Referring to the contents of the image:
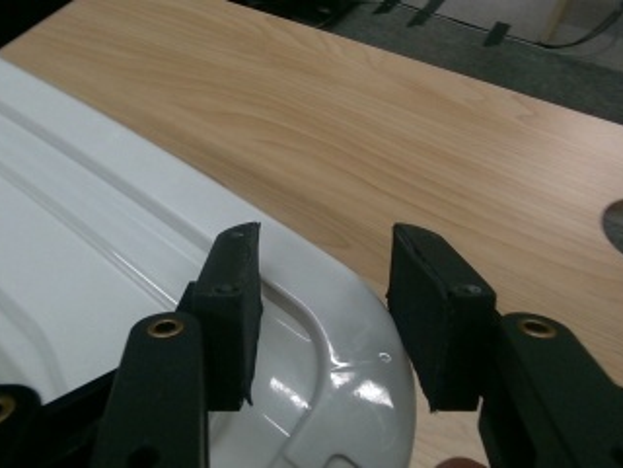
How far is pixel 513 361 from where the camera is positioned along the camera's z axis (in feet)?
0.213

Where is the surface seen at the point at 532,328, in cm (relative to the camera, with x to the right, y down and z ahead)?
(3.6, 1.6, 7.1)

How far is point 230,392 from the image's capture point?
0.243 ft

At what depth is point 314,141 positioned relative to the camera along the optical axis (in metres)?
0.309

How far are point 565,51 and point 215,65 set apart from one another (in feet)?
4.421

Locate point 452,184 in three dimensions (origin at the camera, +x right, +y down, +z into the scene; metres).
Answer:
(0.093, -0.033, 0.285)

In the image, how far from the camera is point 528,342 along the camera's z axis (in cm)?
6.7

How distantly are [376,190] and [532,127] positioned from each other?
12.6 centimetres

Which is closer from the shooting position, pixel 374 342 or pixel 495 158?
pixel 374 342

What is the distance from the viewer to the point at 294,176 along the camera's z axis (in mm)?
294

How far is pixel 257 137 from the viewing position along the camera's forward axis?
0.314 meters

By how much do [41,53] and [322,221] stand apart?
0.326 meters

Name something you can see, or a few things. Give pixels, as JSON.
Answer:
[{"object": "lid", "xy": [26, 223]}]

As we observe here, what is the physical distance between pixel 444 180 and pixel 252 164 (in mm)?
133

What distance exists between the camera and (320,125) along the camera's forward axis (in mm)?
318

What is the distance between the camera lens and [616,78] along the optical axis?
4.101 ft

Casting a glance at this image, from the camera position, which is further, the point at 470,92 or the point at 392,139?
the point at 470,92

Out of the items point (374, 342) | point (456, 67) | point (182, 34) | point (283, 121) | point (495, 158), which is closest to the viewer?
point (374, 342)
